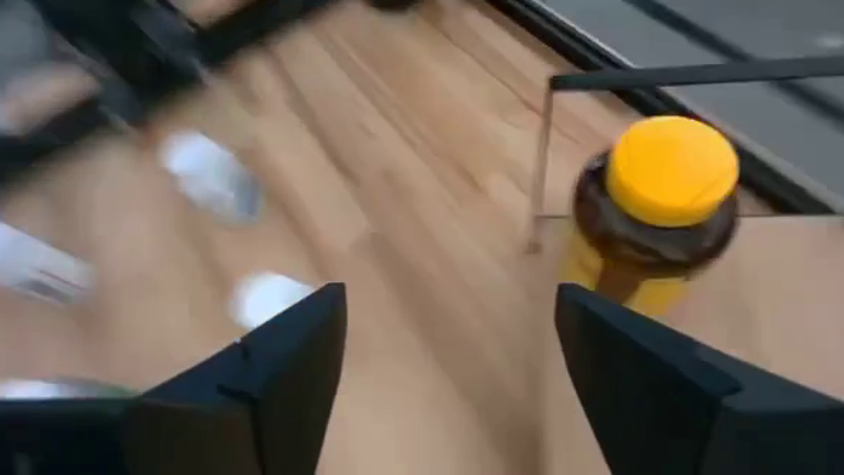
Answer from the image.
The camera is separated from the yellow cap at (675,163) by 18.6 cm.
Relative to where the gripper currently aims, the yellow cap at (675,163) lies 9.5 cm right and 1.2 cm up.
